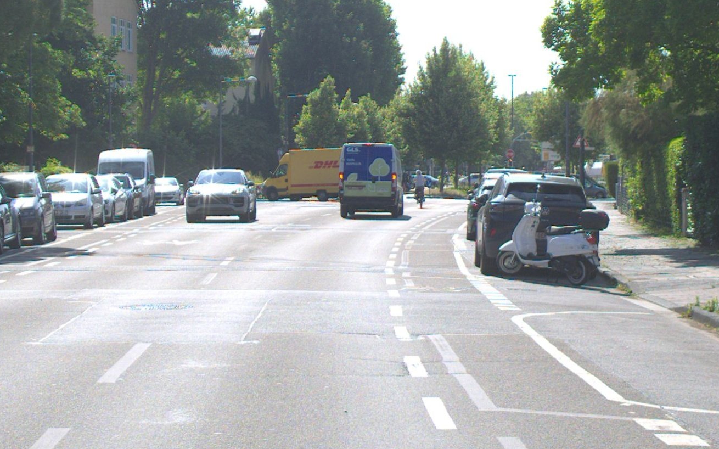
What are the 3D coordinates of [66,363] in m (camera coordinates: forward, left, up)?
(14.57, 2.28, -1.07)

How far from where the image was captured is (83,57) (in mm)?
77112

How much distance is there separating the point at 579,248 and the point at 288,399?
15811 millimetres

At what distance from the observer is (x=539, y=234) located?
93.2ft

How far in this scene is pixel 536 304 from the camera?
22077mm

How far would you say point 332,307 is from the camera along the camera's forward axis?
21091 millimetres

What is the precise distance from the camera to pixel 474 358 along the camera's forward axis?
50.9 ft

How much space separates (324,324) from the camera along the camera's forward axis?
1841 centimetres

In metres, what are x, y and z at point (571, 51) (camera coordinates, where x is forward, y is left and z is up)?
(41.13, -4.63, 3.74)

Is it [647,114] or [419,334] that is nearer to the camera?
[419,334]

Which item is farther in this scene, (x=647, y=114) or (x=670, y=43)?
(x=647, y=114)

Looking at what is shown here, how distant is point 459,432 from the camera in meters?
11.0

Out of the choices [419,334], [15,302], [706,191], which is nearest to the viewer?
[419,334]

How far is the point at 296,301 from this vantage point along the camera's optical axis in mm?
21756

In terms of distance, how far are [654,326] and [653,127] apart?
2818 centimetres

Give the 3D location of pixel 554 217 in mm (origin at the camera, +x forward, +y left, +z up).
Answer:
(28399, -2942, 113)

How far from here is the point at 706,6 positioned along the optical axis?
1363 inches

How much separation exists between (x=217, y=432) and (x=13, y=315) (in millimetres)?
8985

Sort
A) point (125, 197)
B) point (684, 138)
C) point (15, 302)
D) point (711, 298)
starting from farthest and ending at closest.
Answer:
point (125, 197), point (684, 138), point (711, 298), point (15, 302)

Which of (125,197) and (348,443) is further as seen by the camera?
(125,197)

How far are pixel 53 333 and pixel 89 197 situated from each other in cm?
3588

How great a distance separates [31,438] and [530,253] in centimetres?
1862

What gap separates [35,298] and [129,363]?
7.74m
